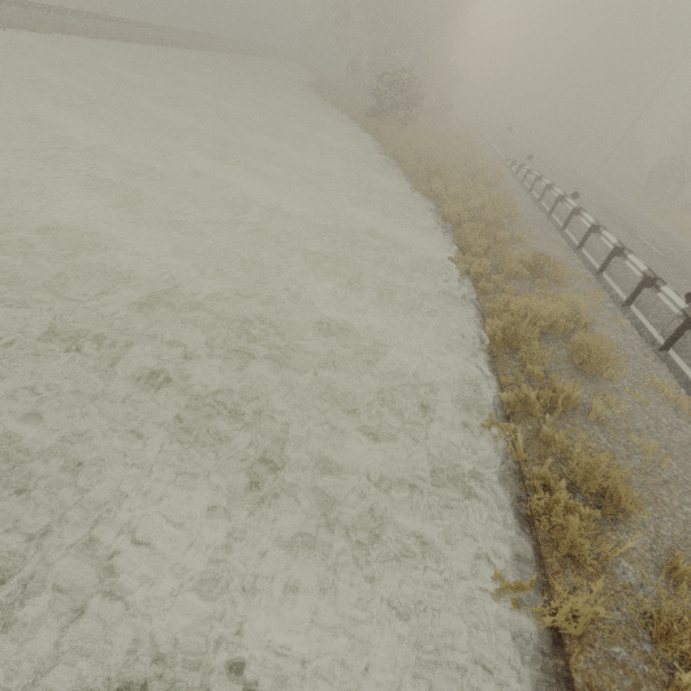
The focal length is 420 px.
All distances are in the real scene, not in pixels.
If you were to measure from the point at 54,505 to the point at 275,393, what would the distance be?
2.76 m

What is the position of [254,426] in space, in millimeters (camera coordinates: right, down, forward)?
(-1156, 1020, 5209)

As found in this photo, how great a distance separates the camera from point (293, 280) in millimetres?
8542

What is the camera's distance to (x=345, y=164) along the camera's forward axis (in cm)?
1745

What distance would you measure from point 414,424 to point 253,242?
589cm

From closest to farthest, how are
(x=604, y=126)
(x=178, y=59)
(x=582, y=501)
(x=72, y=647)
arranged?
(x=72, y=647), (x=582, y=501), (x=178, y=59), (x=604, y=126)

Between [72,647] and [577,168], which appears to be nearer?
[72,647]

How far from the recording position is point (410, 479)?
5102mm

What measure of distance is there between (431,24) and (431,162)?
29.9 meters

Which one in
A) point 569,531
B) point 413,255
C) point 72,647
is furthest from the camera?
point 413,255

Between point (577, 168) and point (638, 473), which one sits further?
point (577, 168)

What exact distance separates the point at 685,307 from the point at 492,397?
557 cm

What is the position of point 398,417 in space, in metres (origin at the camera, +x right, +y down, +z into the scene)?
(0.75, 1.02, 5.97)

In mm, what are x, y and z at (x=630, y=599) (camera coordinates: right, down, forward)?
(2719, 2429, 4058)

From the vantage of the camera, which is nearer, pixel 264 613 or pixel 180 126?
pixel 264 613

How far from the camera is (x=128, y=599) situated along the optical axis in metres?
3.40

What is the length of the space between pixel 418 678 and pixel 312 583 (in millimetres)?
1136

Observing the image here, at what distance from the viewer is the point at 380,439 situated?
18.2ft

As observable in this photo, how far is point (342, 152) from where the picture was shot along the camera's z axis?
1914 cm

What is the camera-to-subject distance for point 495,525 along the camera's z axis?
15.7 feet

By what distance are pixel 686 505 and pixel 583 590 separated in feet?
7.70
